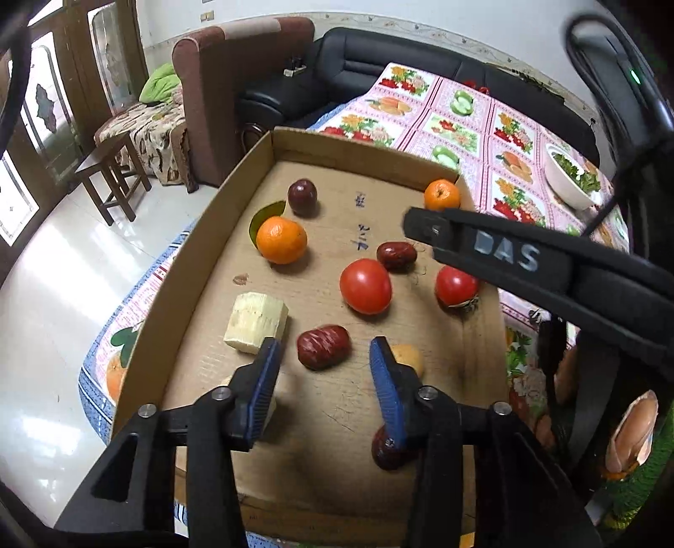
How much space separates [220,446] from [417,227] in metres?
0.120

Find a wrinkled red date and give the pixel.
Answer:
(323,347)

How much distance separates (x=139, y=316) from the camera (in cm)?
15.8

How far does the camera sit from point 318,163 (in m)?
0.256

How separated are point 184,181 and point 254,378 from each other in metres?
1.608

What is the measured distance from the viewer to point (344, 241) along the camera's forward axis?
20.3cm

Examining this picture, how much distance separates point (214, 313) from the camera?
0.533 ft

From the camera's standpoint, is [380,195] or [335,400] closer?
[335,400]

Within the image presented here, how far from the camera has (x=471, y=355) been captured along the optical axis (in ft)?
0.504

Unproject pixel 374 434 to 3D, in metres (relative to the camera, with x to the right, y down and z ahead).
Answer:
(0.029, 0.091, 0.129)

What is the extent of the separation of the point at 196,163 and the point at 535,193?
1523mm

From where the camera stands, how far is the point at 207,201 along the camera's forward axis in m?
1.352

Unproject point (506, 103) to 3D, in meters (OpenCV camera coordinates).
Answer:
(0.954, -0.911, 0.877)

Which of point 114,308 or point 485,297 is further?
point 114,308

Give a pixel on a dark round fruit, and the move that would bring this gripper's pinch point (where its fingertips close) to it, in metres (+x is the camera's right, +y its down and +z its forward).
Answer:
[302,197], offset (-0.017, -0.098, 0.069)

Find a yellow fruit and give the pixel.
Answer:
(409, 358)

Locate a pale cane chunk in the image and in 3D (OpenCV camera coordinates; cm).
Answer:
(256, 323), at (-3.6, 2.4, 13.3)

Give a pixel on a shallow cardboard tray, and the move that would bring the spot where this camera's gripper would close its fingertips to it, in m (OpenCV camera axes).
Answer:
(358, 148), offset (0.034, -0.162, 0.104)

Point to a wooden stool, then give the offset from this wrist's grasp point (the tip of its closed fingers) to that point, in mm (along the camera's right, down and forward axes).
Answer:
(112, 177), offset (-1177, -585, 873)

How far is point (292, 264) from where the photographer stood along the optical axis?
0.187 meters

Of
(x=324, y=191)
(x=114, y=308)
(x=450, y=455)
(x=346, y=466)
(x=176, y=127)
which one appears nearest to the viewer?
(x=450, y=455)

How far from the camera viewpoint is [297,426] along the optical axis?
129mm

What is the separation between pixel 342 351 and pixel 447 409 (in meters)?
0.082
